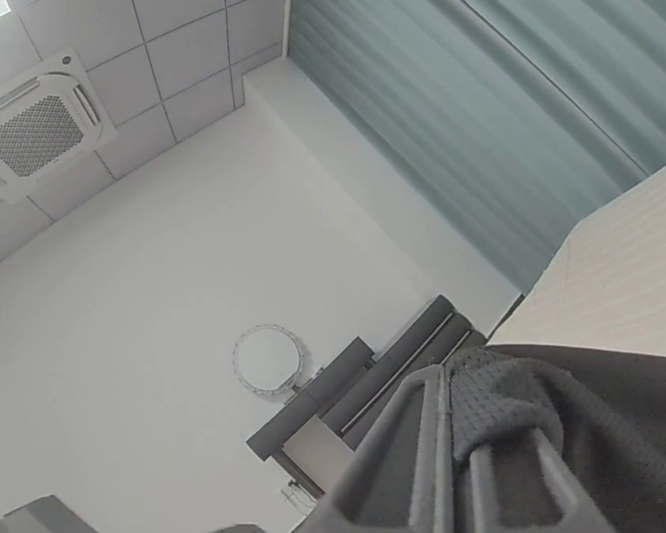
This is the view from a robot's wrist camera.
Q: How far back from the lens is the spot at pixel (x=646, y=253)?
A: 0.849 metres
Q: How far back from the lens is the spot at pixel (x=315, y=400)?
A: 2.734 metres
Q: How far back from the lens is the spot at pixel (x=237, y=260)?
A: 3.302 metres
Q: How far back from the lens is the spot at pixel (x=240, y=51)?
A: 2.996 metres
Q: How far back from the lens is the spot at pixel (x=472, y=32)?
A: 1.712 metres
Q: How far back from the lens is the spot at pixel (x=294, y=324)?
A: 3.218 metres
